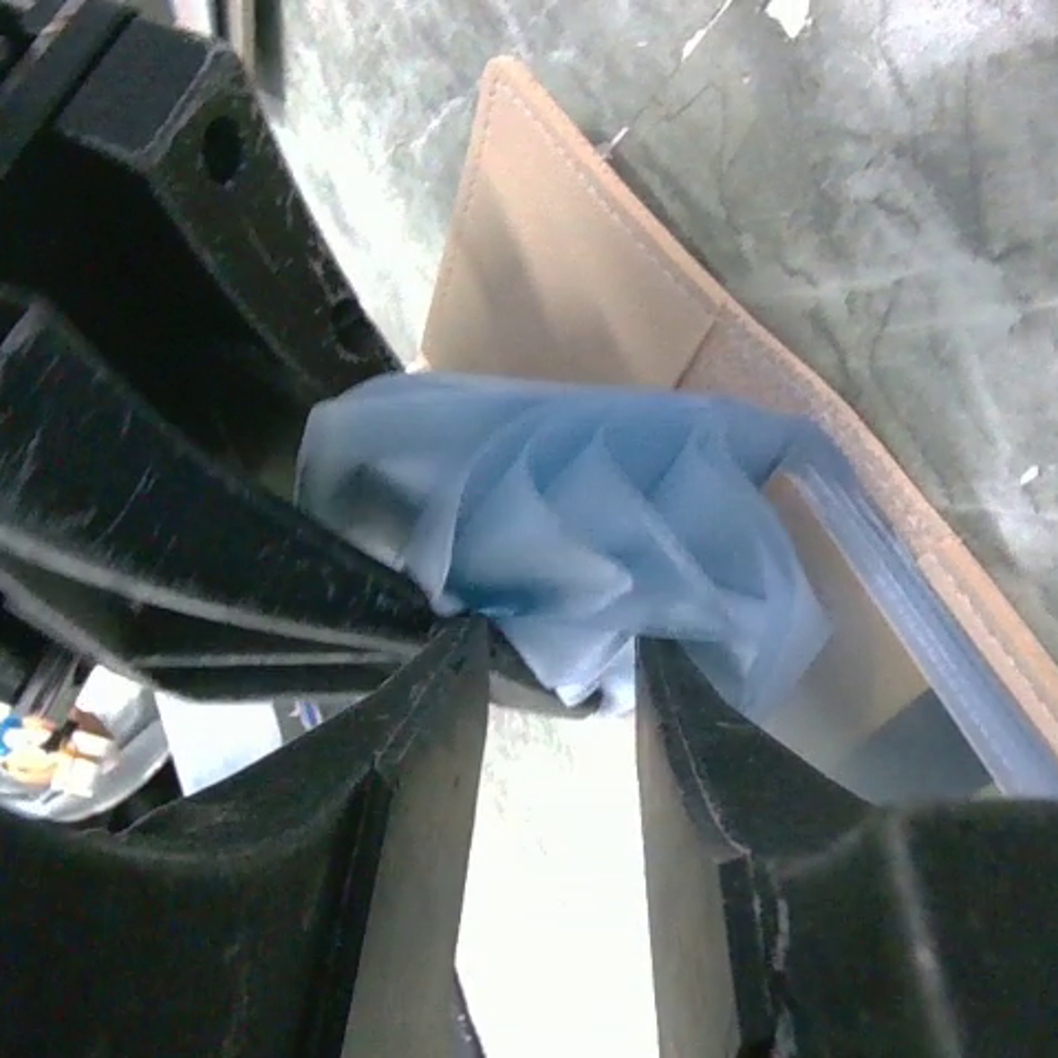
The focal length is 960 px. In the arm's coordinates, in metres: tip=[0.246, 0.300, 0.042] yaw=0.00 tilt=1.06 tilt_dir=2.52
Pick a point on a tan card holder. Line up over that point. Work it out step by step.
Tan card holder: at (578, 298)
Spot straight below the gripper: (555, 644)
Offset right in the image ~ -0.035 m, ignoring height (the point only appears right of the landing spot because of the viewpoint)
Offset up in the image ~ 0.048 m
Image right, in the arm's axes = (cos(yaw), sin(yaw)) = (cos(0.00), sin(0.00)) = (1.000, 0.000)
Image up, in the arm's axes = (-sin(yaw), cos(yaw)) = (0.000, 1.000)
Move = offset right * image right + offset up * image up = -0.035 * (1.000, 0.000) + 0.048 * (0.000, 1.000) = (-0.035, 0.048) m
Goal = tip + move = (0.246, 0.300) + (-0.035, 0.048) = (0.211, 0.348) m
Distance to move = sqrt((-0.035)**2 + 0.048**2) = 0.059 m
Already lined up (within 0.02 m)? 0.059 >= 0.02, so no
